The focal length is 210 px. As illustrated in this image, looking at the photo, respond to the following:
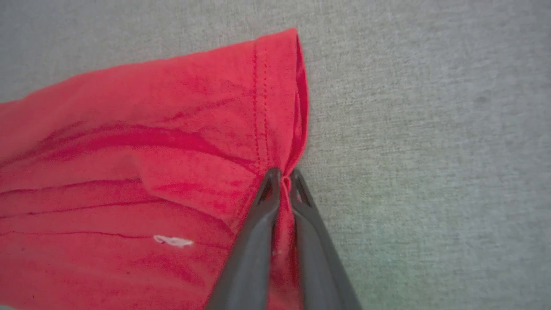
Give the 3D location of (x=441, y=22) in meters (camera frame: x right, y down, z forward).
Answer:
(0.074, -0.059, 0.092)

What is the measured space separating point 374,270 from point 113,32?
0.653 ft

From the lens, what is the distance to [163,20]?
123 millimetres

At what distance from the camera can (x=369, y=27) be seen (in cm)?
9.8

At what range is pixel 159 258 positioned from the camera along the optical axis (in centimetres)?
10.6

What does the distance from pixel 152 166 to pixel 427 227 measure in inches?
5.20

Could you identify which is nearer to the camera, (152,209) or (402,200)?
(402,200)

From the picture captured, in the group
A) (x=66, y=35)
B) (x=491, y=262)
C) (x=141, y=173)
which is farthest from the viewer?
(x=66, y=35)

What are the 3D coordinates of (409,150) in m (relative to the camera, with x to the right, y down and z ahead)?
(0.058, -0.002, 0.091)

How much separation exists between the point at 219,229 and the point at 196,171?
0.103 feet

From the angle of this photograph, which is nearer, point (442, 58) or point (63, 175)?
point (442, 58)

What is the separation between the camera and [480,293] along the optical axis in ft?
0.272

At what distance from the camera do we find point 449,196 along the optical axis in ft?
0.287

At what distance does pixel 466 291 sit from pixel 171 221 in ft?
0.456

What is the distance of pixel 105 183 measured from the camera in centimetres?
11.9

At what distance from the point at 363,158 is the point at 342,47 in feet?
0.173

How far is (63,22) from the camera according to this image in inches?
5.76

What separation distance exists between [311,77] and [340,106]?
2.0cm

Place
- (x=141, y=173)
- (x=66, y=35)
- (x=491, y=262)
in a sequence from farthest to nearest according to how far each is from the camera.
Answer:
(x=66, y=35) → (x=141, y=173) → (x=491, y=262)

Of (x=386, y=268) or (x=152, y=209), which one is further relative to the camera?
(x=152, y=209)

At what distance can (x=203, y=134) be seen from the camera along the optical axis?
0.352 feet

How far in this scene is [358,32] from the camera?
98 mm

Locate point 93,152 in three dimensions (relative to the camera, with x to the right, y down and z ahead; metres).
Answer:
(-0.103, -0.001, 0.118)
